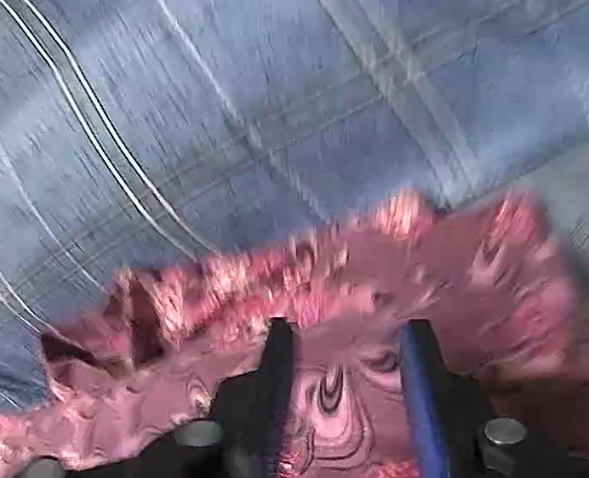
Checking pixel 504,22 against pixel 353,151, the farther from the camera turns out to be pixel 353,151.
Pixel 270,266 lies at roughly 0.26 metres from the camera.
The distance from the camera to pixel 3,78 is 0.24 metres.
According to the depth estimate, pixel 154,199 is 0.28 metres from the camera.
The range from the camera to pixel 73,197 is 0.28 metres.
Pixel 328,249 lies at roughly 0.26 metres from the camera.
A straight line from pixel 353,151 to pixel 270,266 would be 0.07 metres long.
